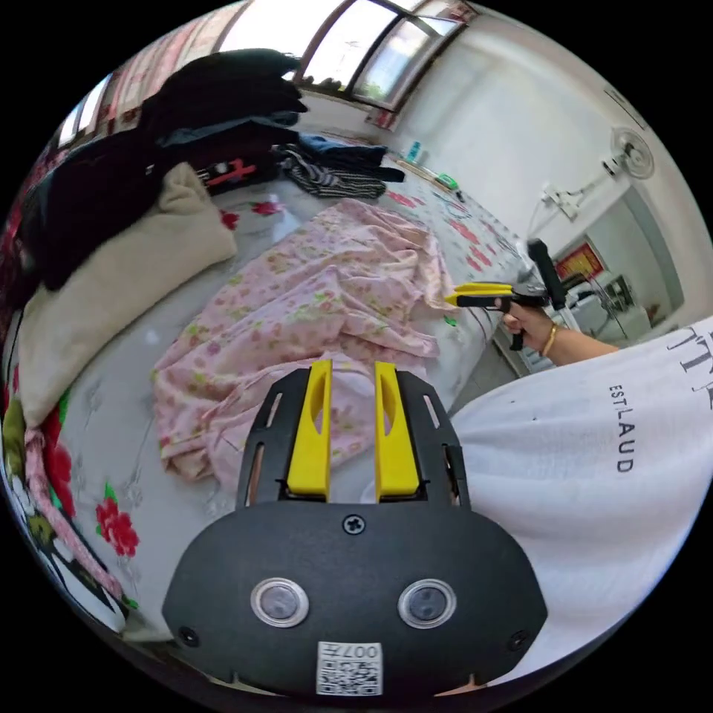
- Is the point at x=423, y=327 nearer the camera than the point at x=404, y=213, or is it the reverse? Tell me briefly.
- It looks like the point at x=423, y=327 is nearer.
- Give me the depth of the point at x=457, y=362. Report lengths in mm. Tell me briefly.
- 390 millimetres.
- Give an estimate of the distance between the point at x=404, y=213 and the point at x=457, y=362. Report lengths in mm. Tell me briefly.
- That's roughly 570 millimetres.
- Using depth, how far is the point at x=280, y=432 from the point at x=457, y=241 (mm)? Tell me briefly.
- Looks like 904 millimetres.
- How much greater is the camera distance to the point at x=280, y=432 than to the point at x=422, y=526 (mm)? Tell me briefly.
- I'd say 32 millimetres.
- How far from the camera would you say the point at x=457, y=241 is (mm)? Tell me briefly.
- Roughly 690 millimetres from the viewpoint.
